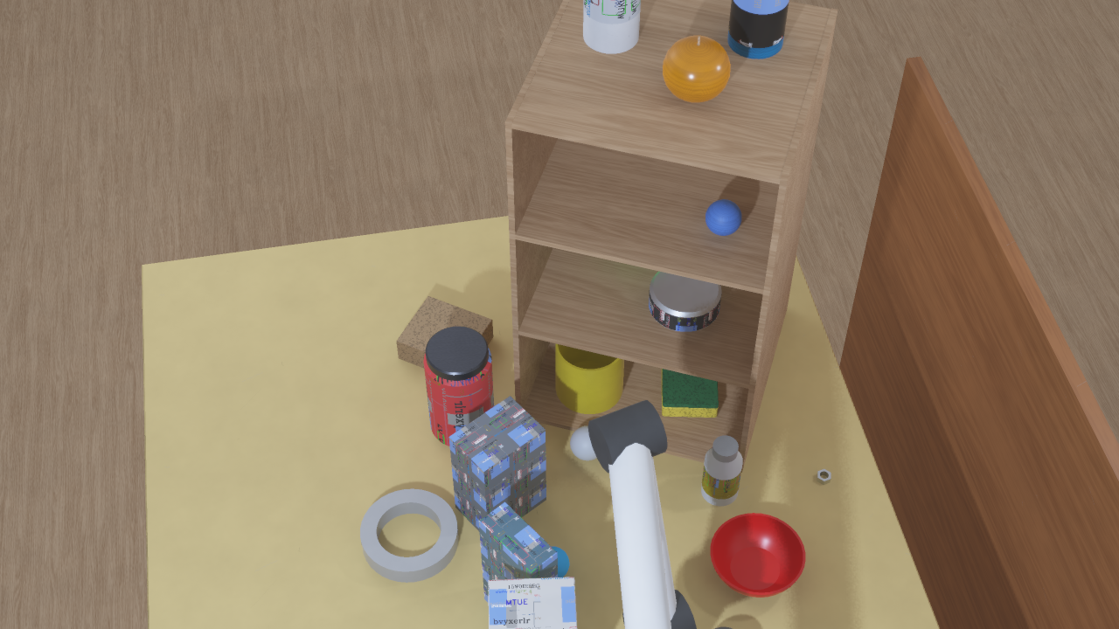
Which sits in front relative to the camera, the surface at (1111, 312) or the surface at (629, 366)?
the surface at (629, 366)
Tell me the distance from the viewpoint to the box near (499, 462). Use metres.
1.76 metres
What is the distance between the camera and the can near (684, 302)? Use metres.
1.83 metres
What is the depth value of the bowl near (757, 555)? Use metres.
1.84 metres
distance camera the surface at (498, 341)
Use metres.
2.06 metres
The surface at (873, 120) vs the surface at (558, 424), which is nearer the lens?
the surface at (558, 424)
